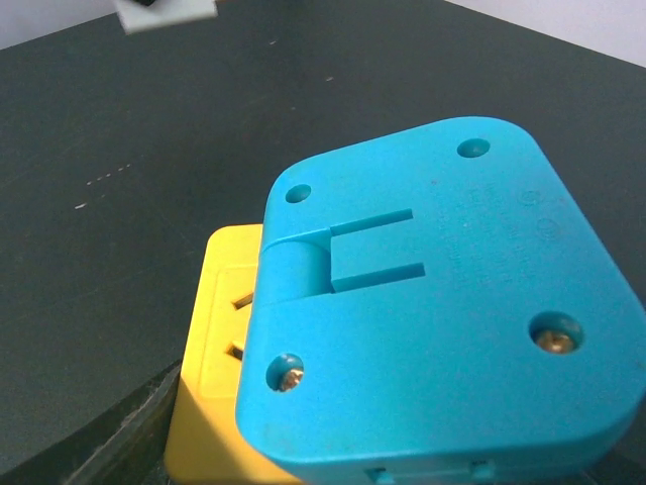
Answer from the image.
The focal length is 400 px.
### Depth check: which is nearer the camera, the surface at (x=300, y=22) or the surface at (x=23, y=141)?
surface at (x=23, y=141)

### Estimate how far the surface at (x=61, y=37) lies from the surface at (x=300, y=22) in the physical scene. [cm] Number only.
24.6

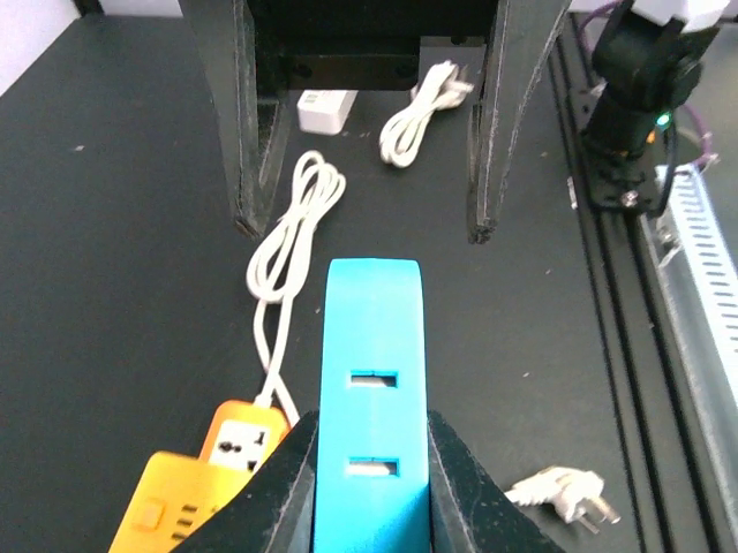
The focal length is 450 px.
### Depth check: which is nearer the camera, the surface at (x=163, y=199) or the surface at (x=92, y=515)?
surface at (x=92, y=515)

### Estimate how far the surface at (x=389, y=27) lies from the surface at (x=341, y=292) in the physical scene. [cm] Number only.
12.1

